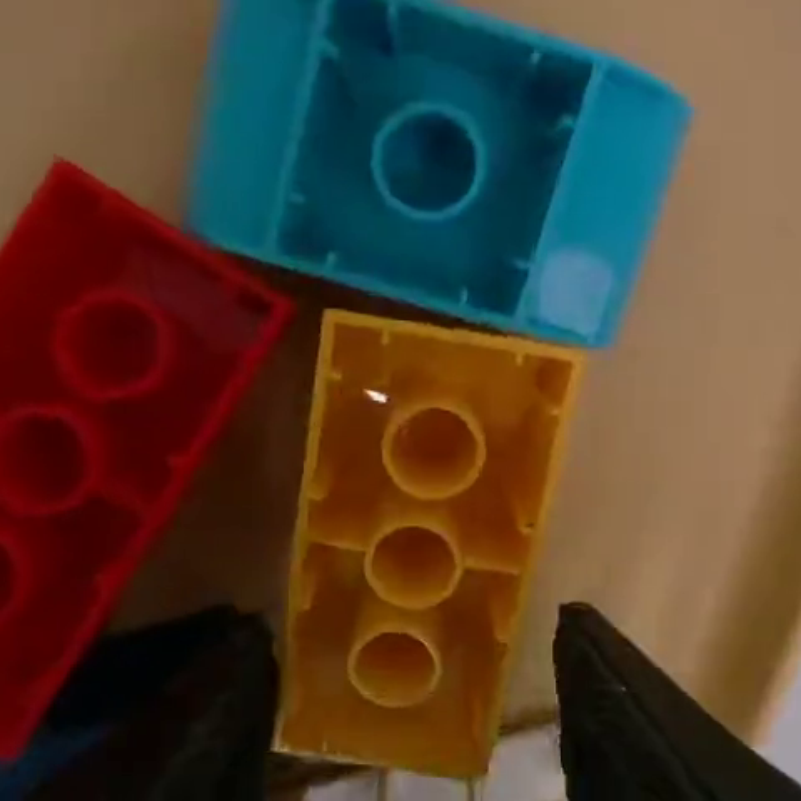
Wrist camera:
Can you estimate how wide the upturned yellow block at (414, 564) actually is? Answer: 3.2 centimeters
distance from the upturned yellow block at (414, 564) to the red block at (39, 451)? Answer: 5.1 centimeters
